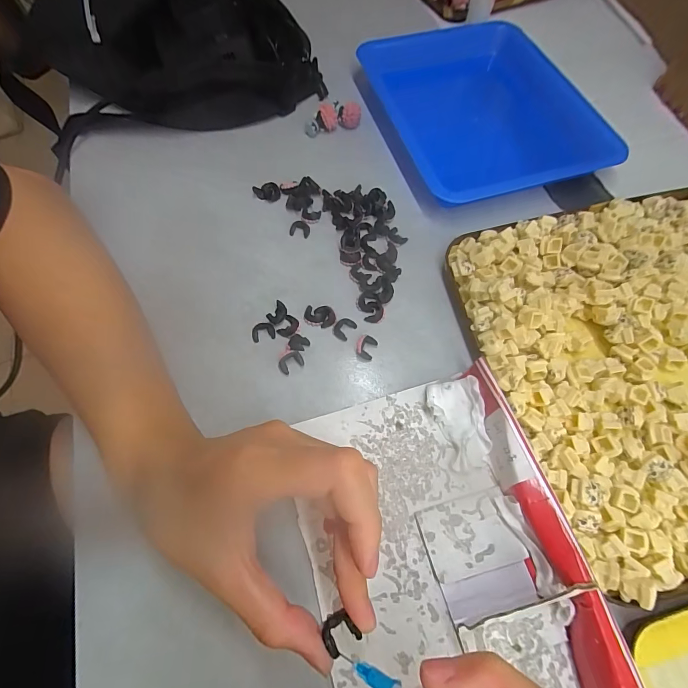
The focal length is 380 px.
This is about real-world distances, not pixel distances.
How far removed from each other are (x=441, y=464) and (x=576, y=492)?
0.072 m

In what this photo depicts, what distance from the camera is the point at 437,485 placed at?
0.725 ft

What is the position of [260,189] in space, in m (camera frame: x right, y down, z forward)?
(-0.069, -0.129, 0.312)

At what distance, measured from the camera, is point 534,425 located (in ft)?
0.733

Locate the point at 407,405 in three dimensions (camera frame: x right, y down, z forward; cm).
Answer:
(4.0, 3.9, 24.0)

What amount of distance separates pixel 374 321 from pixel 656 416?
182 millimetres

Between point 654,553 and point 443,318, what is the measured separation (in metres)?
0.172

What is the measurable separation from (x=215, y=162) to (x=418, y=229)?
190 mm

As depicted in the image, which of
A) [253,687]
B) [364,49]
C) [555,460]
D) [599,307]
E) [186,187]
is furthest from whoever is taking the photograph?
[364,49]

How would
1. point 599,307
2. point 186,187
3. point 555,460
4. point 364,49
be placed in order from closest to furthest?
1. point 555,460
2. point 599,307
3. point 186,187
4. point 364,49

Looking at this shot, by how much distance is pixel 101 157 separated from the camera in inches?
13.27

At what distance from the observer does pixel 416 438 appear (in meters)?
0.233

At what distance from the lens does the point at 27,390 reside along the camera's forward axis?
372 mm

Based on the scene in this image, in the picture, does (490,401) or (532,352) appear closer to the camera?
(490,401)

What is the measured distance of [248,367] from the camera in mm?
255

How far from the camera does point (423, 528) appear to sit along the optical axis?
0.208 meters

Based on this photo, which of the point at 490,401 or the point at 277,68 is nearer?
the point at 490,401

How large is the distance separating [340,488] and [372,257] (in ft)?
0.641

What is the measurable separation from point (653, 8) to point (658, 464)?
582 mm

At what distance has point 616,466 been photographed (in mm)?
219

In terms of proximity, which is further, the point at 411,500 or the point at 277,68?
the point at 277,68

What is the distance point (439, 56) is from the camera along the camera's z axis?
1.233 ft

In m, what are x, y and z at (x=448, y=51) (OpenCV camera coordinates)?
(0.104, -0.290, 0.372)
